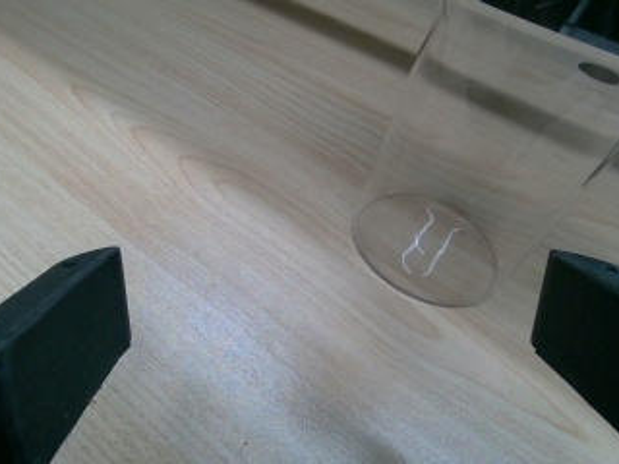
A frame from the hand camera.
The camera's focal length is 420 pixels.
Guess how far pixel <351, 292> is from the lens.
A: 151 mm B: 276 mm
A
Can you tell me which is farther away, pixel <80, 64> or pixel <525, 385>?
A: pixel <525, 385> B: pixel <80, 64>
B
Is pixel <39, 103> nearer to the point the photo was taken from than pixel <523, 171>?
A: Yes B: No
B
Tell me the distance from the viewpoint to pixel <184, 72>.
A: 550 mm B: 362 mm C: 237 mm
C
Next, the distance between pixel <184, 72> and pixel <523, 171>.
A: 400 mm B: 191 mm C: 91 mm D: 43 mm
B
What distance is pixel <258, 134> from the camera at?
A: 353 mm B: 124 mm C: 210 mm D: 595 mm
C
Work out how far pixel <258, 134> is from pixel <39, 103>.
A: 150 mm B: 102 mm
B
